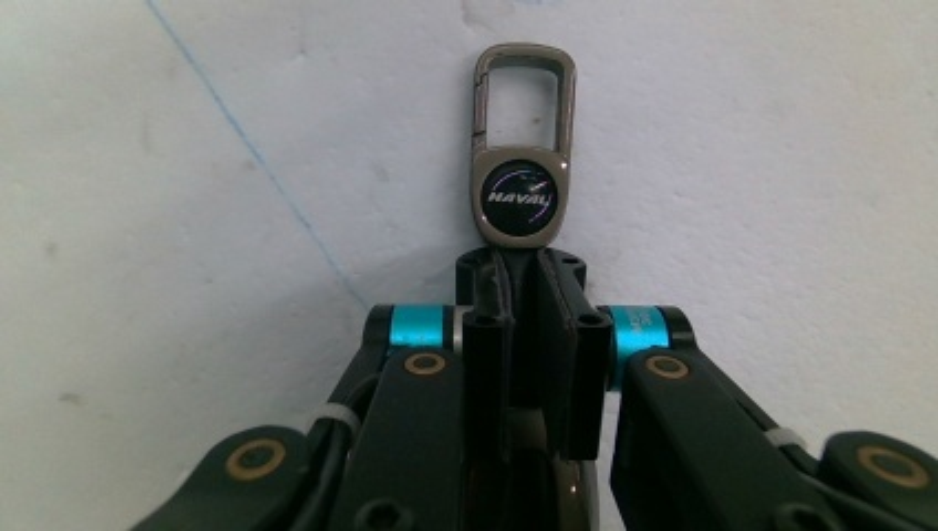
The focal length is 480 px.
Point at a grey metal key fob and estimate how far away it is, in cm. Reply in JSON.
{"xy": [518, 171], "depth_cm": 8.2}
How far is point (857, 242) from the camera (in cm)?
12.2
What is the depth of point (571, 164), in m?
0.110
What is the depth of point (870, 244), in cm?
12.2
